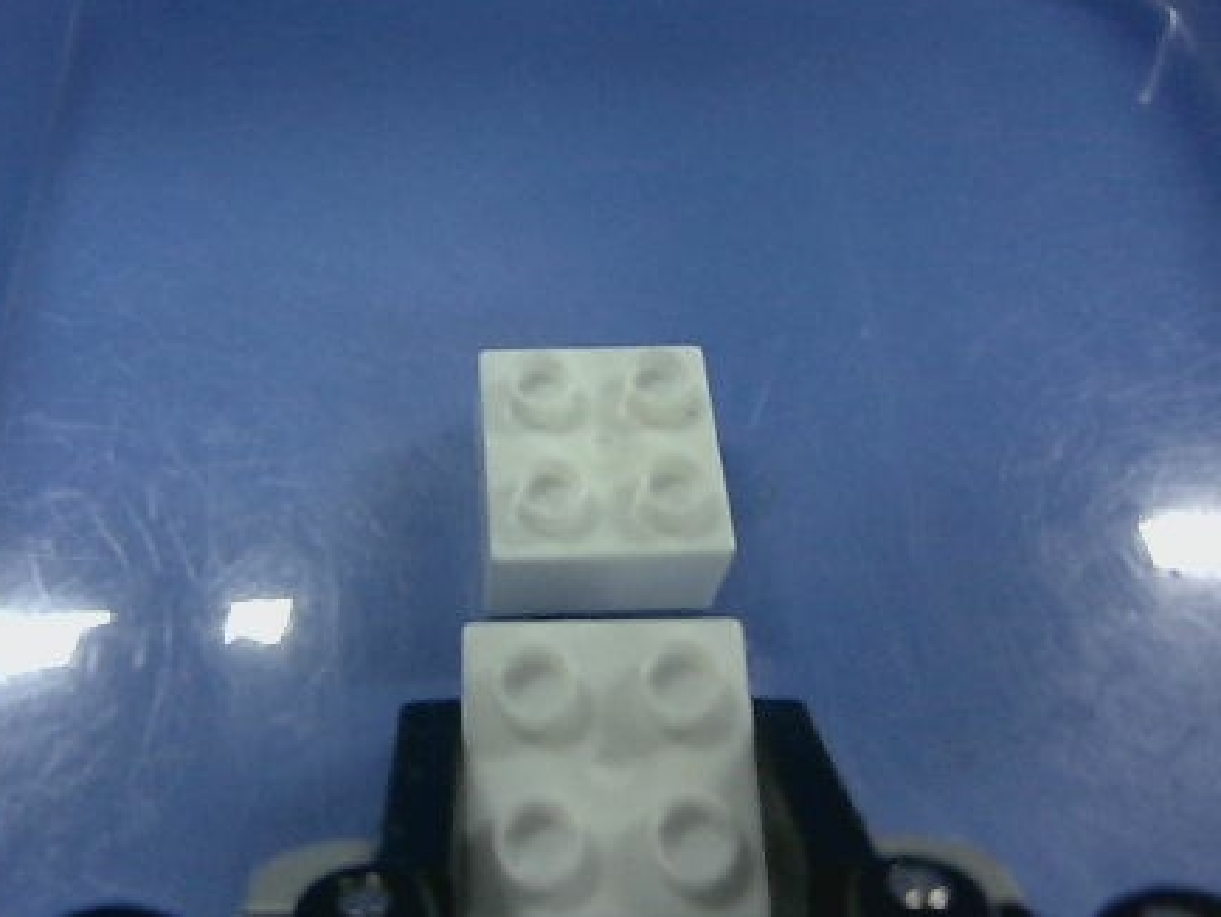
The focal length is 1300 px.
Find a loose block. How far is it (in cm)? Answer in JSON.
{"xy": [603, 459], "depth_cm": 17.5}
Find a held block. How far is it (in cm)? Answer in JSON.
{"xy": [609, 774], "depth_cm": 13.9}
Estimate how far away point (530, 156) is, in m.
0.232
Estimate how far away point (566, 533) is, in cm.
16.8
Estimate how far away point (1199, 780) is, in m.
0.175
